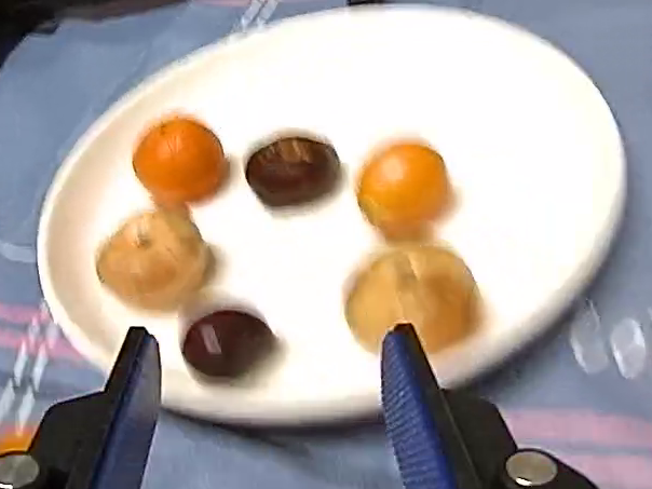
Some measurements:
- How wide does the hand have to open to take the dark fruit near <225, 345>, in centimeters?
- 2.9 centimeters
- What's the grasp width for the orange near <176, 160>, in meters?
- 0.041 meters
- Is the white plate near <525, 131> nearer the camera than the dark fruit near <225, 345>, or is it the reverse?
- the dark fruit
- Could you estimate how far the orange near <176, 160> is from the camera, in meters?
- 0.304 meters
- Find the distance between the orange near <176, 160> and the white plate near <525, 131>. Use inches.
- 6.3 inches
